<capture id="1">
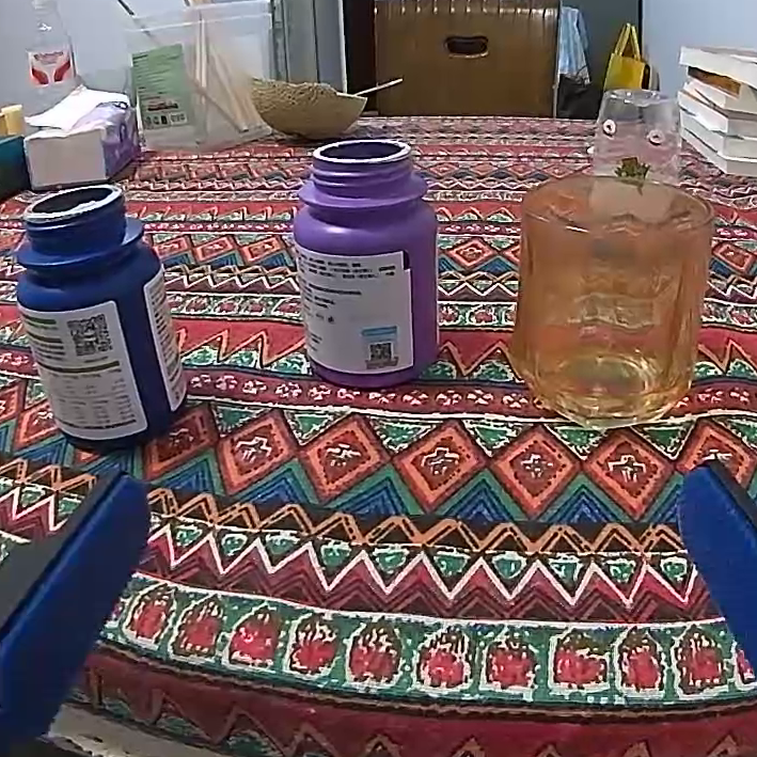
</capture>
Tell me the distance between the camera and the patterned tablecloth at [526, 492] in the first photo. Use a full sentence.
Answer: The camera's distance to the patterned tablecloth at [526, 492] in the first photo comes out to 22.2 cm.
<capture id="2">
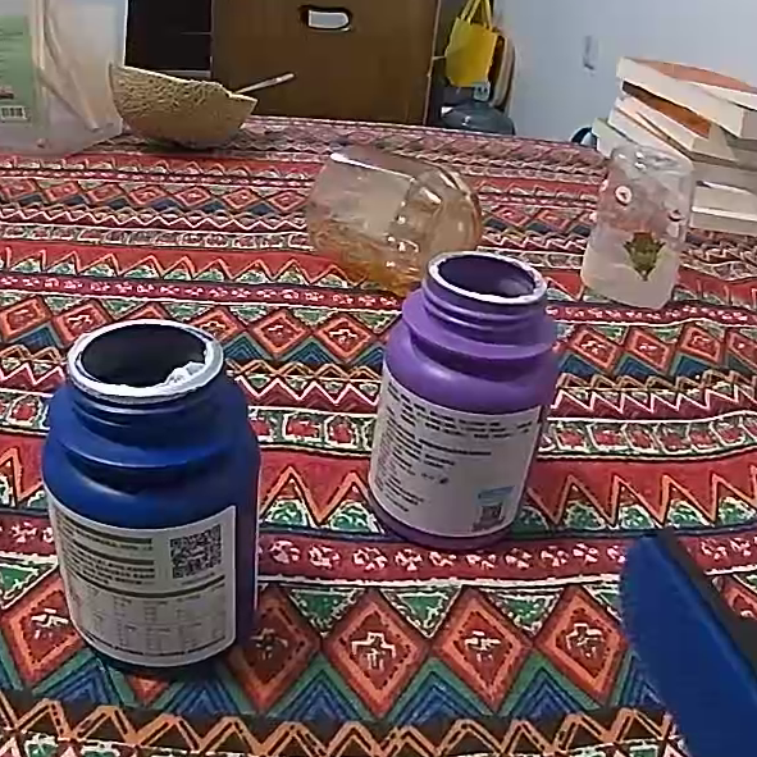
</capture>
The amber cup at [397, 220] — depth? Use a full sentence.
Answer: Relative to the camera, the amber cup at [397, 220] sits at a depth of 44.0 cm.
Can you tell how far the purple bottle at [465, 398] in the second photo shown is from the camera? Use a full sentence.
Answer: The purple bottle at [465, 398] in the second photo shown sits 25.2 cm from the camera.
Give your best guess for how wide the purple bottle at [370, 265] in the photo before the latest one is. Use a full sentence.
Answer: In reality, the purple bottle at [370, 265] in the photo before the latest one is 5.9 cm wide.
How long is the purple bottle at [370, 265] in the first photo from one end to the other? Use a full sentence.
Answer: The estimate for the length of the purple bottle at [370, 265] in the first photo is 11.2 cm.
